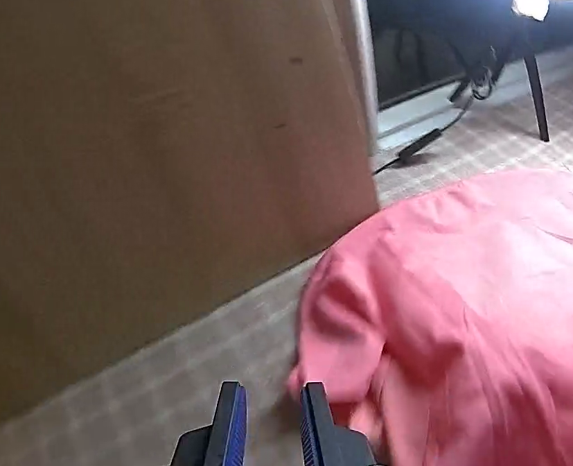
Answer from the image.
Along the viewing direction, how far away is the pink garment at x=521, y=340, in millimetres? 329 millimetres.
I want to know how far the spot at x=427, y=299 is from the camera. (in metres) I'd estimate 0.379 metres.
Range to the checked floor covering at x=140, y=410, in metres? It's roughly 0.352 metres from the lens.
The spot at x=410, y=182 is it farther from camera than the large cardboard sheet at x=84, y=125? yes
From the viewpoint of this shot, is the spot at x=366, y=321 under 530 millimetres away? yes
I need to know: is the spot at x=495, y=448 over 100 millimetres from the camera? yes
